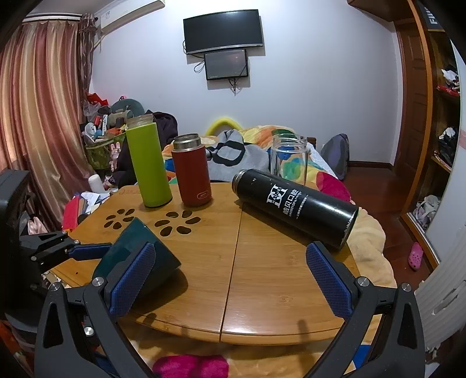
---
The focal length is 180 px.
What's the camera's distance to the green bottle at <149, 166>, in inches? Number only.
12.2
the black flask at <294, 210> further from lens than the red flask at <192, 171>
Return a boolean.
False
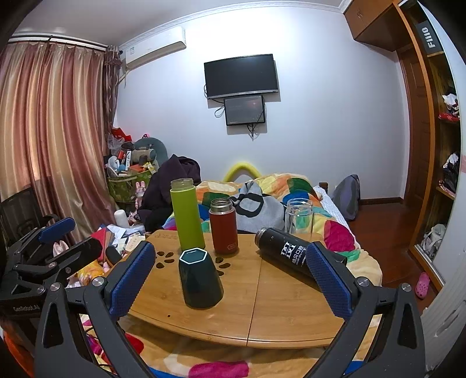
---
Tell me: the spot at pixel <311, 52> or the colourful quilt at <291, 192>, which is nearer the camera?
colourful quilt at <291, 192>
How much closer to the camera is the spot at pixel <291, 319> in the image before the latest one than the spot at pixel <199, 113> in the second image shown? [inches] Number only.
67.1
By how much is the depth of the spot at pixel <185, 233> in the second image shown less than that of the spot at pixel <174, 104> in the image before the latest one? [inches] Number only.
49.8
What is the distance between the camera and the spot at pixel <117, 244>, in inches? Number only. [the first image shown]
5.6
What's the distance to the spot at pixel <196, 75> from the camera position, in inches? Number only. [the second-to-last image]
59.1
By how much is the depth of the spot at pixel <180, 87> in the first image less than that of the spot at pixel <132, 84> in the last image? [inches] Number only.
10.0
